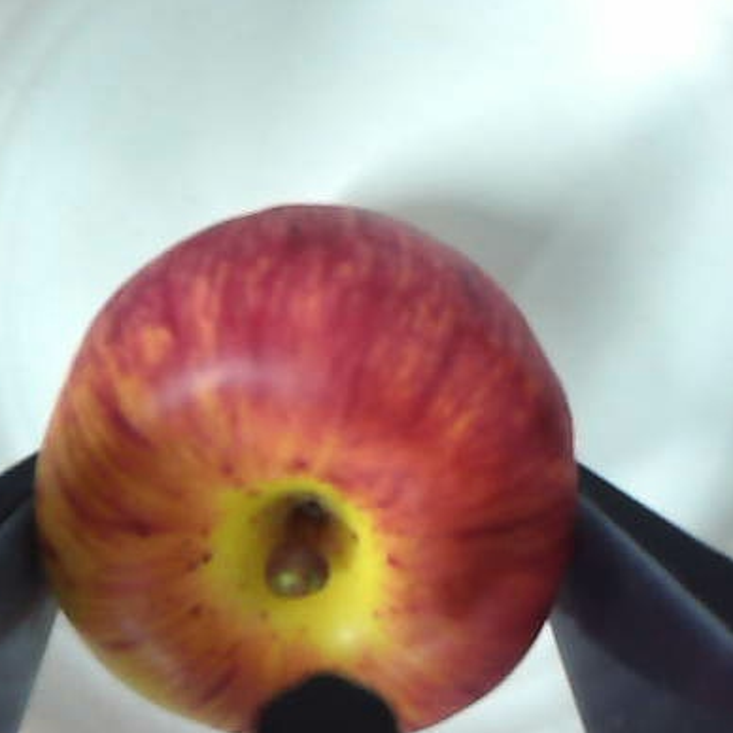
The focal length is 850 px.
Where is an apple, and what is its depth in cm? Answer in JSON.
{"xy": [308, 465], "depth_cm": 8.9}
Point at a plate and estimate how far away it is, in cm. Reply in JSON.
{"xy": [611, 70], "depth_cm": 16.6}
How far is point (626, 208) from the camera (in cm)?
16.5
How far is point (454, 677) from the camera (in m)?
0.096
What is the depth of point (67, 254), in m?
0.184
